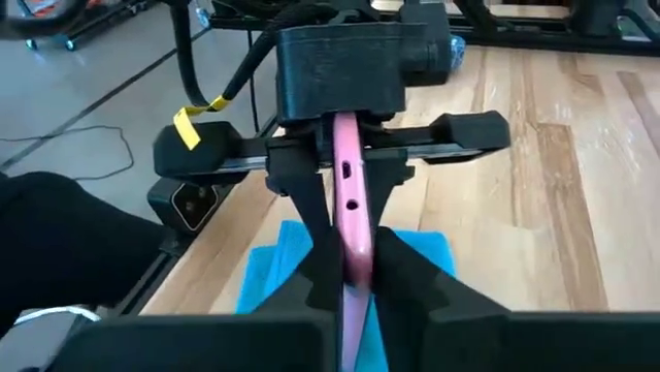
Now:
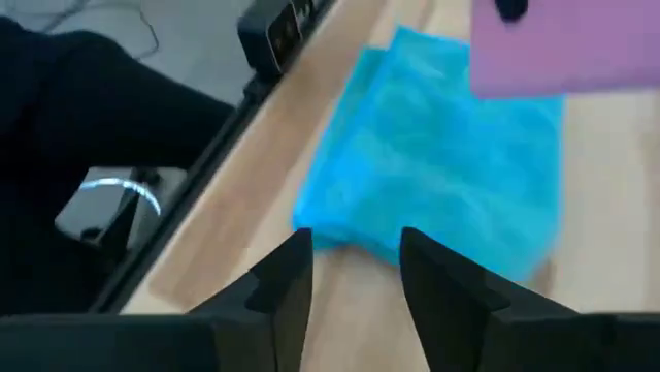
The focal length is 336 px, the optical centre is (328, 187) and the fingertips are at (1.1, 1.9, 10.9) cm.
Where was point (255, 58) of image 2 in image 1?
[167, 219]
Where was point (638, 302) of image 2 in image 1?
out of view
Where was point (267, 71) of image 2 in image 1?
[179, 231]
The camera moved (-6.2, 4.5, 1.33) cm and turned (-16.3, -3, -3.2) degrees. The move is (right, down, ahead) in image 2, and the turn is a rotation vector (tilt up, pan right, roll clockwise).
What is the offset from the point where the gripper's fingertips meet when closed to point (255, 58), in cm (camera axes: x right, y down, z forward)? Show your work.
Same point in image 1: (167, 219)
Lens distortion: small
Without the rotation = (167, 219) rotated by (16.3, 3, 3.2) degrees = (187, 114)
Disparity in x = 187 - 255 = -68 px
Pixels from centre = 187 - 328 = -141 px
Depth = (focal length * move right - pixels from centre * move ahead) / disparity = (336 * (-6.2) - (-141) * 1.33) / (-68) = (-2083.2 - (-187.53)) / (-68) = -1895.67 / (-68) = 27.9 cm
Right of the camera = (x - centre x) * depth / focal length = (255 - 328) * 27.9 / 336 = -6.1 cm
Down from the camera = (y - centre y) * depth / focal length = (58 - 187) * 27.9 / 336 = -10.7 cm
From the fingertips = (right, down, depth) - fingertips = (-6.1, -10.7, 27.9) - (1.1, 1.9, 10.9) = (-7.2, -12.6, 17.0) cm
Between the fingers? no
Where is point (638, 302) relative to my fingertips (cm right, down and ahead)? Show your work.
Same point in image 1: out of view, so can't triangulate
Depth by eye: about 18.7 cm
Right of the camera: about 17.5 cm
Down from the camera: about 6.5 cm
From the fingertips = (right, down, depth) - fingertips = (17.5, 6.5, 18.7) - (1.1, 1.9, 10.9) = (16.4, 4.6, 7.8) cm
Between the fingers? no
